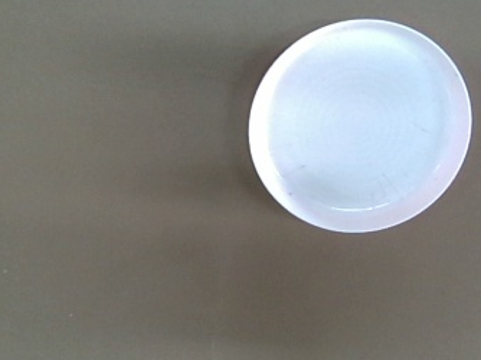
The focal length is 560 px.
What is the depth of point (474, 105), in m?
0.47
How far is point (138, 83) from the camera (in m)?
0.47
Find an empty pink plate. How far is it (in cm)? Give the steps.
Location: (361, 123)
Opposite edges: (249, 127), (471, 127)
Size in the image = 471 - 249 = 222 px
Actual size ≈ 18.4 cm
Distance from the camera = focal length · actual size / size in the image = 560 · 18.4 / 222 = 46.4 cm
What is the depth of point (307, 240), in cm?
51.8
